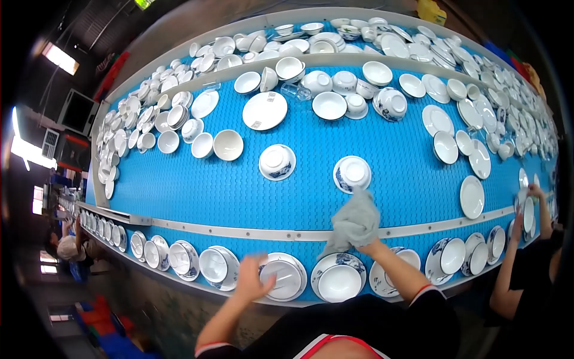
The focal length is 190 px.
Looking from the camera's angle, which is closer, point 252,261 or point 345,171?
point 252,261

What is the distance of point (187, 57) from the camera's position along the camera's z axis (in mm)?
884

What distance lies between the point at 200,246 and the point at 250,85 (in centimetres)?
62.1

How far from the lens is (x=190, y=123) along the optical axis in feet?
2.094

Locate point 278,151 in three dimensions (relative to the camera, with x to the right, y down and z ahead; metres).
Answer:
(-0.030, -0.087, 0.531)

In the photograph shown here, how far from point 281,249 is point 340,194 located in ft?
0.767

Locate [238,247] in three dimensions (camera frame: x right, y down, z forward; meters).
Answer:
(-0.160, 0.209, 0.545)

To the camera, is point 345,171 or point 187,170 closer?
point 345,171

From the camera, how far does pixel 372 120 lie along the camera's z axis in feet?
1.786

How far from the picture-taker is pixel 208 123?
66.8 centimetres

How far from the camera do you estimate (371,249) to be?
1.130 feet

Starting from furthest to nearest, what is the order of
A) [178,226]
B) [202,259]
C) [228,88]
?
1. [228,88]
2. [178,226]
3. [202,259]

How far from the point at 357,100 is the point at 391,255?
45.2 centimetres

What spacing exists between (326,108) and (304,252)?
1.435 feet

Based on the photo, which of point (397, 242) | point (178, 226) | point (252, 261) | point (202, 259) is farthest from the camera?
point (178, 226)

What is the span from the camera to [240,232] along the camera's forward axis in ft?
1.817

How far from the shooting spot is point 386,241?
0.464 metres

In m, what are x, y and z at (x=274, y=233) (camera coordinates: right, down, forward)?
(-0.043, 0.153, 0.532)

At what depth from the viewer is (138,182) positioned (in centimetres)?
71.7

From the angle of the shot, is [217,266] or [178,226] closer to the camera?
[217,266]

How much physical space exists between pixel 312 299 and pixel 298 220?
0.818 ft

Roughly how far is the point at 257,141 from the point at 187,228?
41.1 centimetres

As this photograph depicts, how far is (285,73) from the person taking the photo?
593 mm
